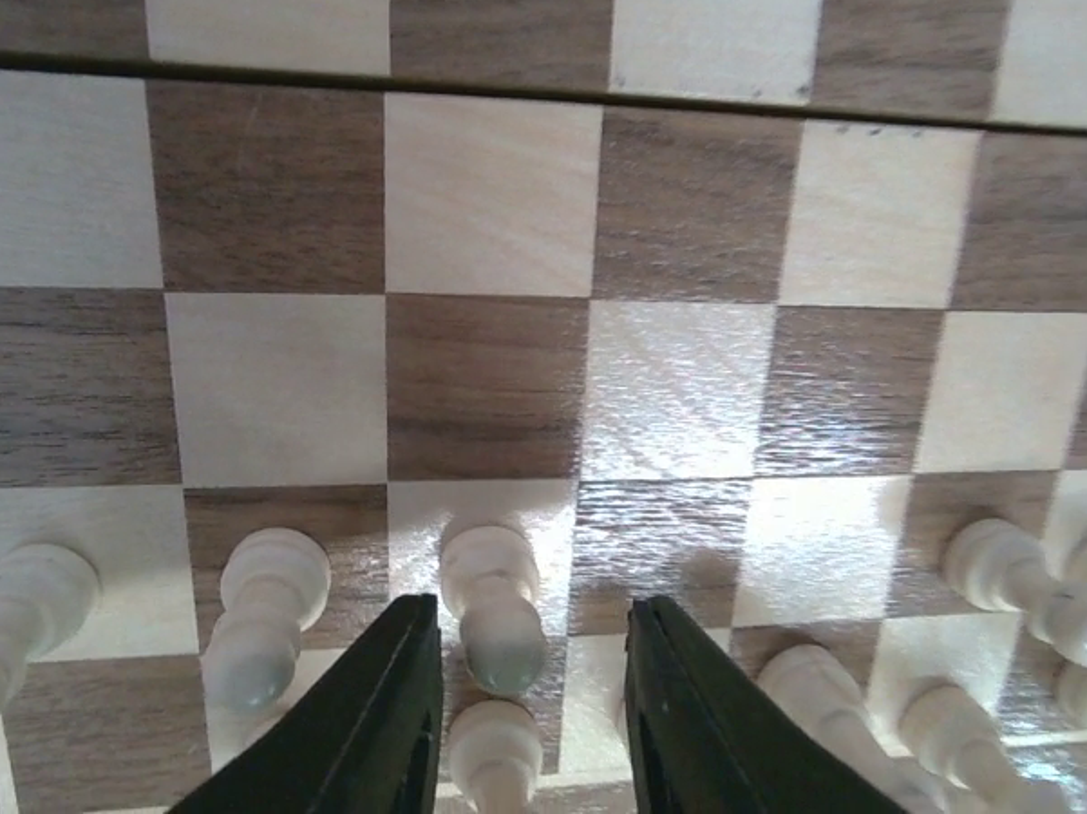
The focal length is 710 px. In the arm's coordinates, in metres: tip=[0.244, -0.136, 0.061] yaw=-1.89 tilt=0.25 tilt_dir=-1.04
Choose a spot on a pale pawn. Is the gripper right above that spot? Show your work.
Pale pawn: at (31, 605)
Where the gripper would land: (535, 641)
Error right in the picture ≈ -0.069 m
Error up in the picture ≈ 0.004 m
Picture right, in the arm's axes = (cos(yaw), sin(yaw)) = (cos(-1.89), sin(-1.89)) = (-0.314, -0.949)
Picture up, in the arm's axes = (-sin(yaw), cos(yaw)) = (0.949, -0.314)
Move = error right * picture right + error up * picture up = -0.069 * (-0.314, -0.949) + 0.004 * (0.949, -0.314) = (0.025, 0.064) m
Goal = tip + move = (0.244, -0.136) + (0.025, 0.064) = (0.269, -0.072) m
Distance to move = sqrt(0.025^2 + 0.064^2) = 0.069 m
Lined up (within 0.02 m)? 0.069 >= 0.02, so no
